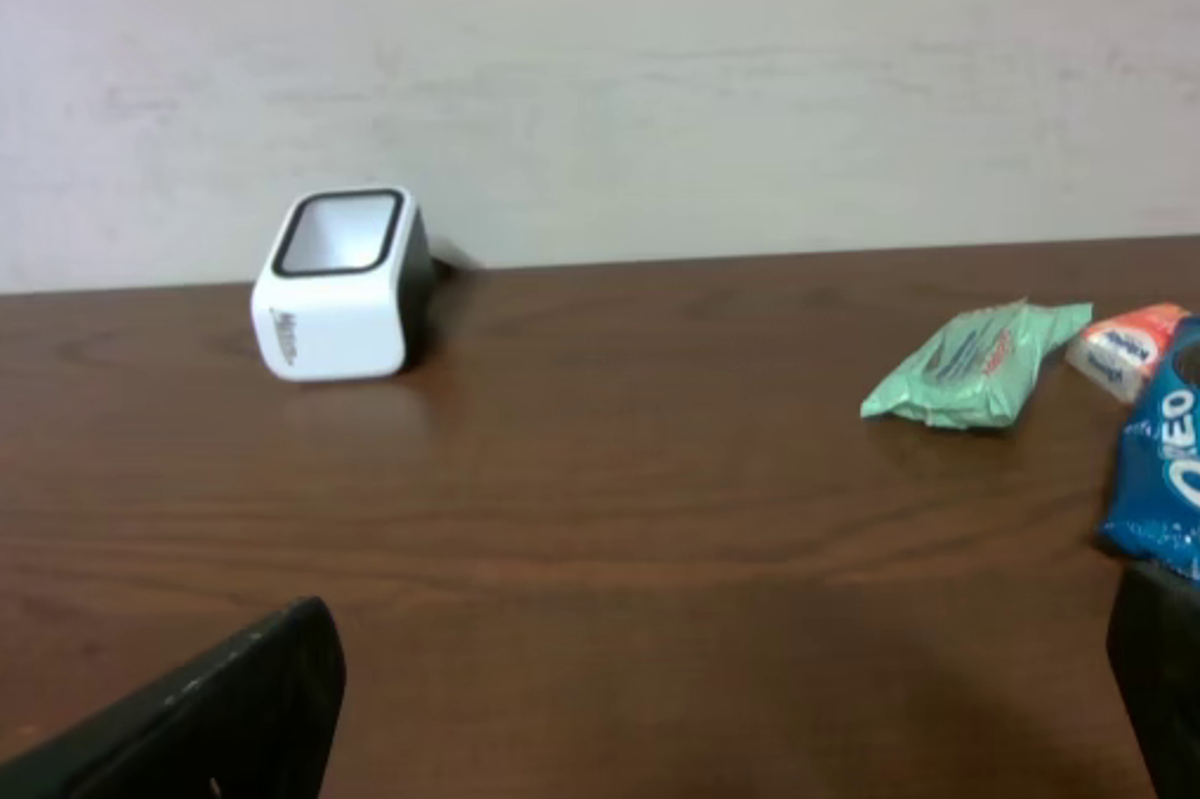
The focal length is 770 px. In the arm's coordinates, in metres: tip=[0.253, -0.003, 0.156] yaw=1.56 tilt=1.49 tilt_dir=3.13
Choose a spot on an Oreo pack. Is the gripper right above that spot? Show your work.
Oreo pack: pixel (1179, 519)
Going straight down, the gripper lands: below the image
Error right in the image: about 0.188 m
Error up in the image: about 0.177 m
Image right, in the arm's axes = (cos(yaw), sin(yaw)) = (cos(1.56), sin(1.56)) = (0.011, 1.000)
Image up, in the arm's axes = (-sin(yaw), cos(yaw)) = (-1.000, 0.011)
Move = error right * image right + error up * image up = 0.188 * (0.011, 1.000) + 0.177 * (-1.000, 0.011) = (-0.175, 0.190) m
New position = tip + move = (0.253, -0.003) + (-0.175, 0.190) = (0.078, 0.187) m
Distance to move = sqrt((-0.175)^2 + 0.190^2) = 0.258 m
Lined up (within 0.02 m)? 0.258 >= 0.02, so no
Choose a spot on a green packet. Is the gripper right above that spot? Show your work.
Green packet: pixel (960, 385)
Going straight down, the gripper lands: below the image
Error right in the image: about 0.125 m
Error up in the image: about 0.276 m
Image right, in the arm's axes = (cos(yaw), sin(yaw)) = (cos(1.56), sin(1.56)) = (0.011, 1.000)
Image up, in the arm's axes = (-sin(yaw), cos(yaw)) = (-1.000, 0.011)
Move = error right * image right + error up * image up = 0.125 * (0.011, 1.000) + 0.276 * (-1.000, 0.011) = (-0.275, 0.128) m
New position = tip + move = (0.253, -0.003) + (-0.275, 0.128) = (-0.022, 0.125) m
Distance to move = sqrt((-0.275)^2 + 0.128^2) = 0.303 m
Lined up (within 0.02 m)? 0.303 >= 0.02, so no
